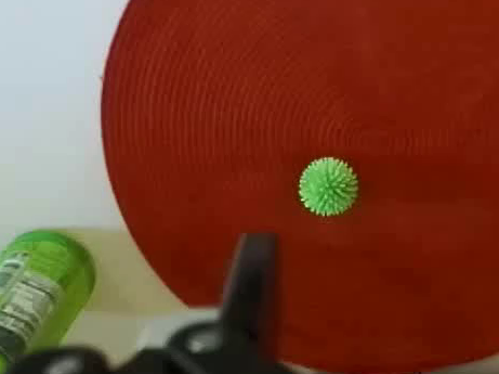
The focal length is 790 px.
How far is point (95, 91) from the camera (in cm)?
53.6
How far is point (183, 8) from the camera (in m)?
0.515
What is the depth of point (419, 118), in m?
0.533
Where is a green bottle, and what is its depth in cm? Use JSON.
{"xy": [10, 320], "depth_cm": 46.3}
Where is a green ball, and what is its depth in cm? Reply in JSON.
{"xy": [327, 179], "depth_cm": 51.3}
